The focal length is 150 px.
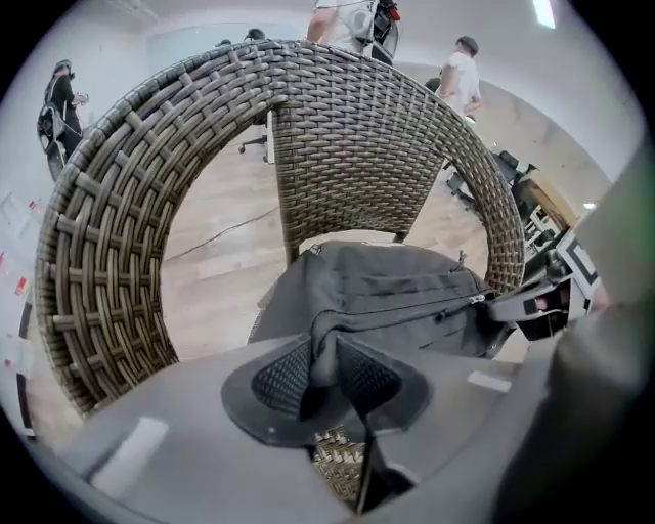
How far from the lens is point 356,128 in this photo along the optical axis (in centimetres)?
15.8

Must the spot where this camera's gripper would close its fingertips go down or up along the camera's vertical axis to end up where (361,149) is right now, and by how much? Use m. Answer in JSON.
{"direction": "up", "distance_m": 0.200}

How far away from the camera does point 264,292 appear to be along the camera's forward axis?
0.628 metres

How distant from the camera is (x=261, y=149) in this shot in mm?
1399

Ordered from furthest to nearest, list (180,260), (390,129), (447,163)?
1. (447,163)
2. (180,260)
3. (390,129)

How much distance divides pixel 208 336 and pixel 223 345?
0.074 metres

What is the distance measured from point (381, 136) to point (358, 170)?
5.8 centimetres

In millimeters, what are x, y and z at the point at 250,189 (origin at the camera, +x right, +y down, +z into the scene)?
(-523, -489, 975)

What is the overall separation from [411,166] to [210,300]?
78.0cm

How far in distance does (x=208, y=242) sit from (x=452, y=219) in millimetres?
2224

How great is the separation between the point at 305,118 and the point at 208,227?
87.3 cm

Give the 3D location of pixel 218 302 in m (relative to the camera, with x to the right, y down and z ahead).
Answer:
(-0.440, 0.182, 0.556)

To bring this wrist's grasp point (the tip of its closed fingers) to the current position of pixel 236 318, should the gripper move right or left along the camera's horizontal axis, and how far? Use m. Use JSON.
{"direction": "left", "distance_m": 0.355}

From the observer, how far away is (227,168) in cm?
109.4

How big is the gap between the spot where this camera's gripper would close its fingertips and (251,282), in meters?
0.619

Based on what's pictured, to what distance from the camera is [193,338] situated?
0.455 m

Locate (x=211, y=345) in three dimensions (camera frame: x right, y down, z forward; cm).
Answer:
(-42.9, 33.0, 46.2)

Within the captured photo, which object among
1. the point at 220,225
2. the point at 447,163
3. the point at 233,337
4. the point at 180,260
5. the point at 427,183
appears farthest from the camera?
the point at 447,163

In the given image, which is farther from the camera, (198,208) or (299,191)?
(198,208)

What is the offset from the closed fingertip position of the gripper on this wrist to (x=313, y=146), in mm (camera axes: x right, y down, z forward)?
(-20, -184, 46)

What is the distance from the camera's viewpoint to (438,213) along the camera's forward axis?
1.399 meters

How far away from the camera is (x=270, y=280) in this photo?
65.8cm

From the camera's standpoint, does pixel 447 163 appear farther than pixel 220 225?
Yes

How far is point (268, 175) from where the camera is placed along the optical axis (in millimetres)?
1116

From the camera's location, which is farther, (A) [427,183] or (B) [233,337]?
(B) [233,337]

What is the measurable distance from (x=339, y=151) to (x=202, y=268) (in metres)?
0.758

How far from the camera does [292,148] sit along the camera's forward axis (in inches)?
5.85
